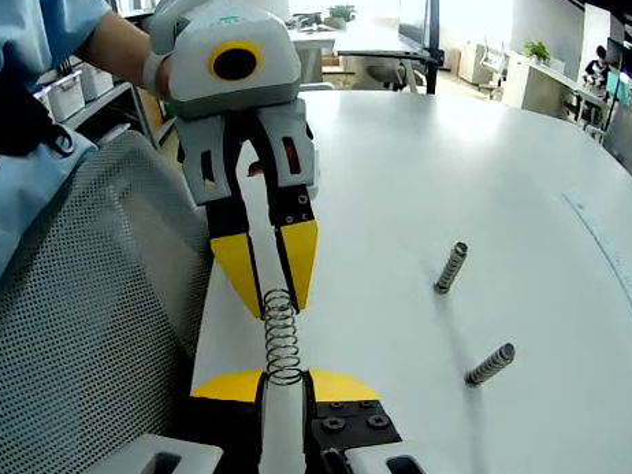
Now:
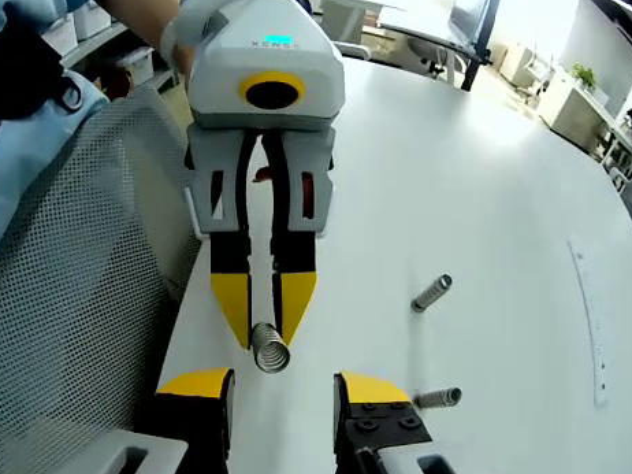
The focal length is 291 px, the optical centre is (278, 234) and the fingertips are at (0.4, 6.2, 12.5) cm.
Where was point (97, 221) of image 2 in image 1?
[101, 266]
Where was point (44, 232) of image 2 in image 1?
[46, 273]
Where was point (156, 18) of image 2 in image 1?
[136, 58]
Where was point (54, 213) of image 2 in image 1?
[55, 253]
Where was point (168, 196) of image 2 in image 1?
[171, 244]
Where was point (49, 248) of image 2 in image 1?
[53, 289]
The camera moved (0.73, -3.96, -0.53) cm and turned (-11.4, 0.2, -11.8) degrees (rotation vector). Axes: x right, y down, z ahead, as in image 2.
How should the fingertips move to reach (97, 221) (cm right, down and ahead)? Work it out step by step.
Match in image 1: (101, 266)
Lens distortion: significant, but it mostly cancels in the depth
With the camera's turn undone = (101, 266) rotated by (11.4, -0.2, 11.8) degrees = (101, 171)
Parallax in y = 171 - 221 = -50 px
Pixels from centre = 171 - 234 = -63 px
Depth = (focal length × move down - pixels from centre × move ahead) / parallax = (291 × (-3.96) - (-63) × (-0.53)) / (-50) = (-1152.36 - 33.39) / (-50) = -1185.75 / (-50) = 23.7 cm
Right of the camera ≈ -17.2 cm
Down from the camera ≈ -1.2 cm
Offset = (right, down, depth) - fingertips = (-17.2, -1.2, 23.7) - (0.4, 6.2, 12.5) = (-17.6, -7.4, 11.2) cm
Would the fingertips close on that exact spot? no
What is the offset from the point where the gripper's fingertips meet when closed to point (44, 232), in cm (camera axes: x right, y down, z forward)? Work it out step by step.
Match in image 1: (46, 273)
Lens distortion: significant, but it mostly cancels in the depth
With the camera's turn undone = (46, 273) rotated by (11.4, -0.2, 11.8) degrees = (45, 166)
Parallax in y = 166 - 232 = -66 px
Pixels from centre = 166 - 234 = -68 px
Depth = (focal length × move down - pixels from centre × move ahead) / parallax = (291 × (-3.96) - (-68) × (-0.53)) / (-66) = (-1152.36 - 36.04) / (-66) = -1188.4 / (-66) = 18.0 cm
Right of the camera ≈ -19.1 cm
Down from the camera ≈ -0.2 cm
Offset = (right, down, depth) - fingertips = (-19.1, -0.2, 18.0) - (0.4, 6.2, 12.5) = (-19.5, -6.4, 5.5) cm
Would the fingertips close on that exact spot? no
